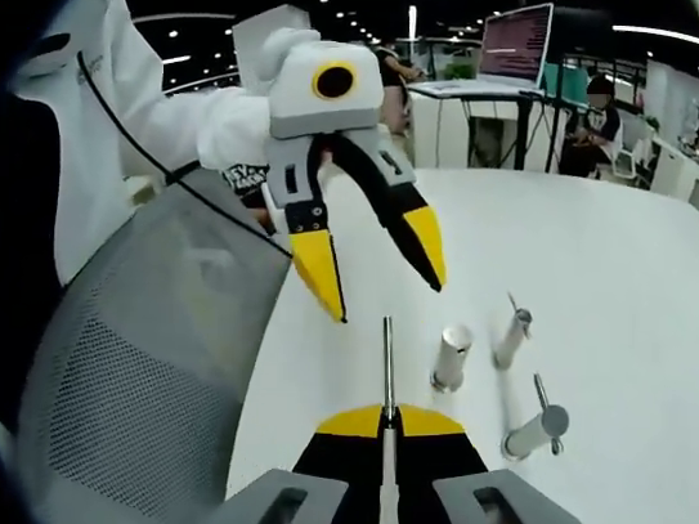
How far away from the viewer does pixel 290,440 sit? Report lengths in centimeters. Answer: Maybe 17.3 centimeters.
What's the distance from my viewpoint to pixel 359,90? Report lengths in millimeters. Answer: It's about 151 millimeters away.
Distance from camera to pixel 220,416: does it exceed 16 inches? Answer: No.
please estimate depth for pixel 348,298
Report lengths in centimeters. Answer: Roughly 28.0 centimeters.
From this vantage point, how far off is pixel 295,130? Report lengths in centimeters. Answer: Estimated at 16.7 centimeters.
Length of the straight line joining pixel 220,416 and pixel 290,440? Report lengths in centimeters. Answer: Around 8.7 centimeters.
